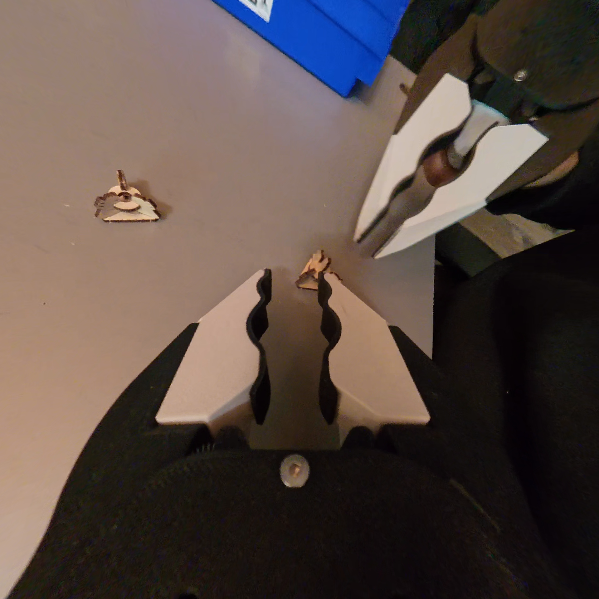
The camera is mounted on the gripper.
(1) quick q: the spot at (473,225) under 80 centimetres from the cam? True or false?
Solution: false
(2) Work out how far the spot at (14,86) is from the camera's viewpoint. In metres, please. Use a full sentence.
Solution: The distance between the lens and the spot at (14,86) is 0.157 metres.
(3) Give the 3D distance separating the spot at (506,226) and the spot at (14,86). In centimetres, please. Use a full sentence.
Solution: The vector from the spot at (506,226) to the spot at (14,86) has a length of 257.8 centimetres.
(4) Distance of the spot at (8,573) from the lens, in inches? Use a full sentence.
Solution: The estimated depth of the spot at (8,573) from the camera is 3.6 inches.
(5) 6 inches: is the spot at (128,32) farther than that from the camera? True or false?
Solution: true
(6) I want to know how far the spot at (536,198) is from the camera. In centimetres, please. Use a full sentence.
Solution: The camera sees the spot at (536,198) at a depth of 24.1 centimetres.
